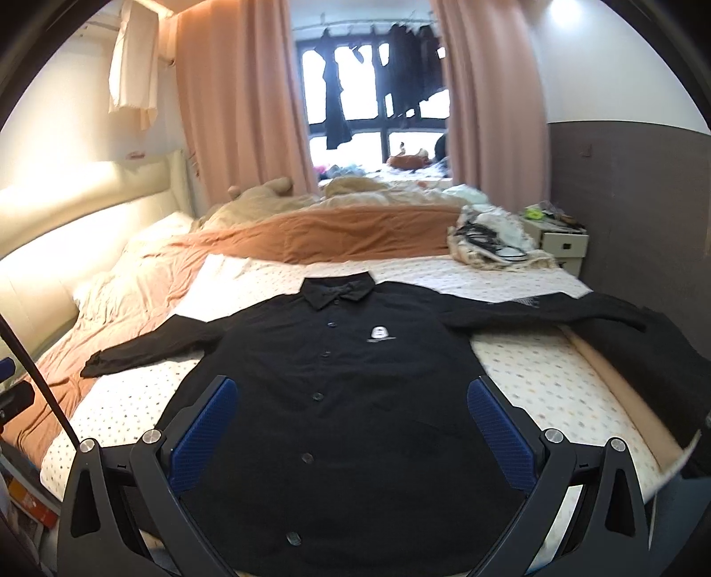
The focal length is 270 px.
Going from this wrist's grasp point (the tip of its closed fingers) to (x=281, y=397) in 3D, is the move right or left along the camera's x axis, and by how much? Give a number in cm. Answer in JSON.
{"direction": "left", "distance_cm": 10.9}

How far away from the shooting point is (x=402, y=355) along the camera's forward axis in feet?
1.512

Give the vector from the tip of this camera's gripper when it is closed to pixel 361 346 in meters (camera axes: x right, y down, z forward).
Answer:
(0.017, 0.049, 0.374)

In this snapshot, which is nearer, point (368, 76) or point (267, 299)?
point (267, 299)

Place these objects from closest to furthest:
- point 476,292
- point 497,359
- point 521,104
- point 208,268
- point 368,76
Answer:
point 497,359 → point 476,292 → point 208,268 → point 521,104 → point 368,76

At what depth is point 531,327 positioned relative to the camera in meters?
0.496

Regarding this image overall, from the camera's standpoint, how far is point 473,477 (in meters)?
0.236

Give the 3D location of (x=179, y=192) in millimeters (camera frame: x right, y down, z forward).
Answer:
(-1226, -765, 1598)

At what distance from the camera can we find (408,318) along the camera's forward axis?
0.568 metres

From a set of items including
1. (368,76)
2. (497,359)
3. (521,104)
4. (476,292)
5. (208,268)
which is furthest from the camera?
(368,76)

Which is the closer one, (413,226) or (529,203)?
(413,226)

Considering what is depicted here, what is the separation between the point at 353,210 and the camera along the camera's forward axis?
1014 millimetres

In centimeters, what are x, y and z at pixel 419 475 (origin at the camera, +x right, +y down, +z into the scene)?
(7.6, 19.4, 25.7)

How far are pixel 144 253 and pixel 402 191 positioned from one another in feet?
3.956

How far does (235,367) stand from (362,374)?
0.231m

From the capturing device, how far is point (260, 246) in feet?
3.242

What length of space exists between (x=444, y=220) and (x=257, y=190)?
1.230m

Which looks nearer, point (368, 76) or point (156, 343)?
point (156, 343)

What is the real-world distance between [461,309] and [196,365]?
0.555 meters

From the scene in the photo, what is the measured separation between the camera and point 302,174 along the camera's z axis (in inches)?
65.47

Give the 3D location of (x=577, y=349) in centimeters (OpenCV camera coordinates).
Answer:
(44.4, 9.8, 40.3)

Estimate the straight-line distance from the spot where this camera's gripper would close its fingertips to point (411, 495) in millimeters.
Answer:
208

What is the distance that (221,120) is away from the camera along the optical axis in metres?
1.486

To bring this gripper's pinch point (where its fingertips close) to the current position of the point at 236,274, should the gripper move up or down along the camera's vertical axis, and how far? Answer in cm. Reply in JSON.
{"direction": "up", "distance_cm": 12.5}

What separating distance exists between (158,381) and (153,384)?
13 millimetres

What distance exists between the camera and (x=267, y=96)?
1.412m

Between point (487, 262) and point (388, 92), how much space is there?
6.657 ft
